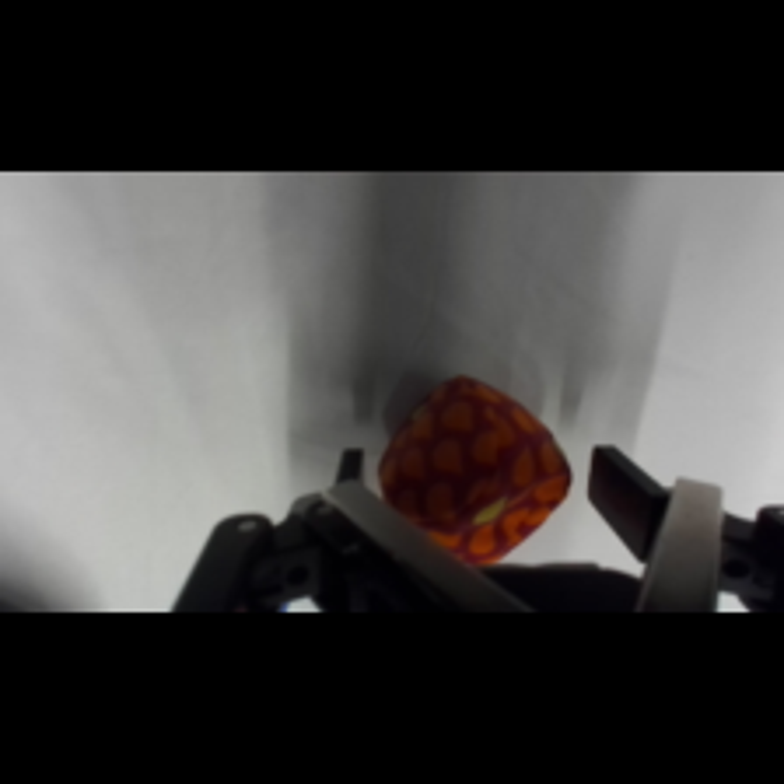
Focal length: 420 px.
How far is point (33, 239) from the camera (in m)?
0.15
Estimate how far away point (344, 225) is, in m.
0.16
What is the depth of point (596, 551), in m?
0.20
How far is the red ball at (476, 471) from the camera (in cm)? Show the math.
True size ≈ 5.8 cm
Edge pixels: (411, 419), (542, 524)
Size in pixels = √((542 - 411)² + (524 - 419)²) = 168 px
Distance = focal length × true size / size in pixels = 420 × 5.8 / 168 = 14.5 cm
